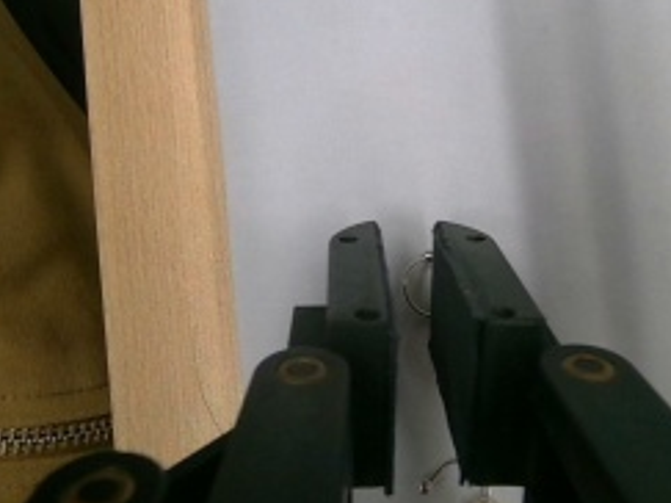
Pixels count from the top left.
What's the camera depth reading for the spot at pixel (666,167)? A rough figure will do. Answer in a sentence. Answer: That's 11 cm.
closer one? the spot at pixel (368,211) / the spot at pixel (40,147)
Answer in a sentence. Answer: The spot at pixel (368,211) is the nearer one.
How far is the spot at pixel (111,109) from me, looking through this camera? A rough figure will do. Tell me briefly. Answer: Around 14 cm.
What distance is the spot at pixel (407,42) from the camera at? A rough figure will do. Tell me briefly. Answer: Approximately 12 cm.
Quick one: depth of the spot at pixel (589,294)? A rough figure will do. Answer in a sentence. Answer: It's 11 cm away.
